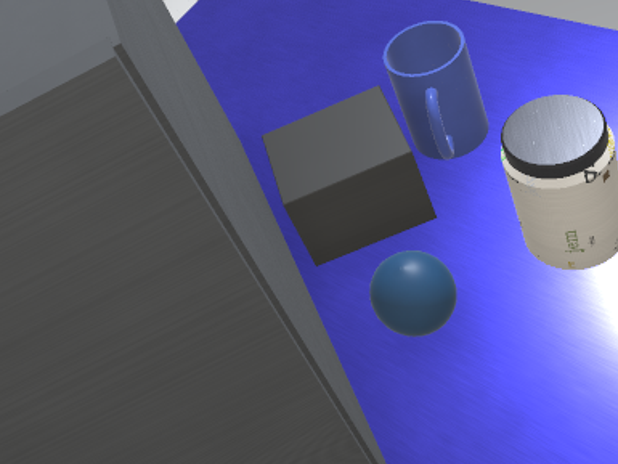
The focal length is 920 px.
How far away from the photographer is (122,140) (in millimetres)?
366

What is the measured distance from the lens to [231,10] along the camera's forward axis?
3.697 feet

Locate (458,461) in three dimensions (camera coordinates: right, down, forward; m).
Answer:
(0.104, 0.161, 0.681)

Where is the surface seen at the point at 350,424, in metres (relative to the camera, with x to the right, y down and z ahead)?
(0.024, 0.115, 0.570)

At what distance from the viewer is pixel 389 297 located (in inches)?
28.05

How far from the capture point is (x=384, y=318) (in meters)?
0.725

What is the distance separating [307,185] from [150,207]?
1.256ft

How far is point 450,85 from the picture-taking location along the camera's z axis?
79.4cm

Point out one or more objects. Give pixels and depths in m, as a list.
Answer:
- mug (437, 89): 0.792 m
- jar (565, 182): 0.664 m
- box (347, 177): 0.761 m
- ball (413, 293): 0.706 m

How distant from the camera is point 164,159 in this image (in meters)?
0.379

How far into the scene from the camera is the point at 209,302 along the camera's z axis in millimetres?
447

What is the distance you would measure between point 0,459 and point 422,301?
0.342 m

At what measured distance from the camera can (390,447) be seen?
27.68 inches
